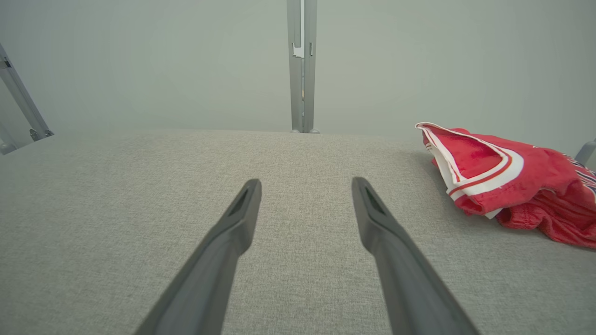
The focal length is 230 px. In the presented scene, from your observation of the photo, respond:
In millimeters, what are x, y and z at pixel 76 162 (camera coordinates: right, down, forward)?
(-370, -8, 366)

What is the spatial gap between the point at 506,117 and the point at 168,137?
3.091ft

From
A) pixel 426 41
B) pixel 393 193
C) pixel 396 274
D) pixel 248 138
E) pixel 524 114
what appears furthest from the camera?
pixel 524 114

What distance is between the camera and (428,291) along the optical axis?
0.190 feet

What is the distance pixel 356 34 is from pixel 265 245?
62.5 cm

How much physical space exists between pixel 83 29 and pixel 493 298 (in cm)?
108.6

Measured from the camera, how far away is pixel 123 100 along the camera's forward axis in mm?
778

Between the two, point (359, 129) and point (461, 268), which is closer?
point (461, 268)

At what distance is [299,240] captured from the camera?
0.229m

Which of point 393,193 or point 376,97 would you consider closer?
point 393,193

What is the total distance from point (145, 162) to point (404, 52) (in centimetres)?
68.2

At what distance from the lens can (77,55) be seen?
703 mm

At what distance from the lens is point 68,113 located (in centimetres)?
82.2

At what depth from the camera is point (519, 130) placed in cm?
71.6

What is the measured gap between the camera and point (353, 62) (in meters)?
0.663

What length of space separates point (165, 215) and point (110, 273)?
72 millimetres

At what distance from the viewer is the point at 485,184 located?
21.4 cm

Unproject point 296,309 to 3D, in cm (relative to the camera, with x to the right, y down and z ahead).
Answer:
(-0.2, 11.2, 18.0)

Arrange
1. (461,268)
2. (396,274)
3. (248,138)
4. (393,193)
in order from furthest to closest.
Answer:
(248,138) → (393,193) → (461,268) → (396,274)

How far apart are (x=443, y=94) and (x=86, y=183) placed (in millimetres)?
858

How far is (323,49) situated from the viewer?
0.652 m

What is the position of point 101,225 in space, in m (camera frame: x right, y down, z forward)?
(-0.221, 0.065, 0.248)

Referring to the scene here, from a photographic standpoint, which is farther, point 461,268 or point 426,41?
point 426,41
